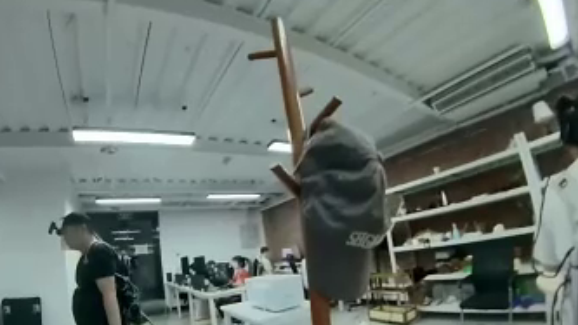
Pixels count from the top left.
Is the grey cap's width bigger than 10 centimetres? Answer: yes
